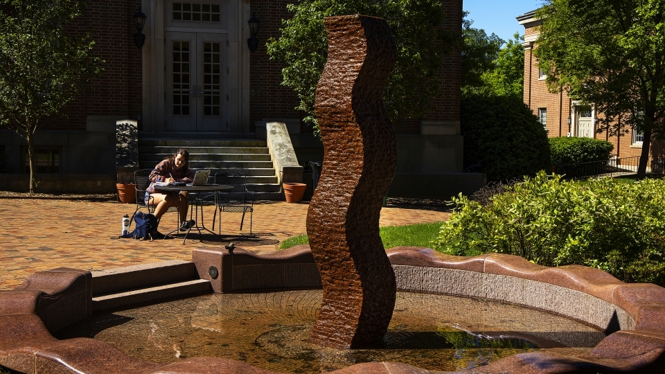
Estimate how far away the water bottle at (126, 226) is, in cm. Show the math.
Edge pixels: (127, 214), (123, 236)
Physical size: about 30.2 cm
Apparent size = sqrt((127 - 123)^2 + (236 - 214)^2) = 22 px
Focal length: about 790 px
Distance from the camera = focal length * physical size / apparent size = 790 * 30.2 / 22 = 1084.5 cm
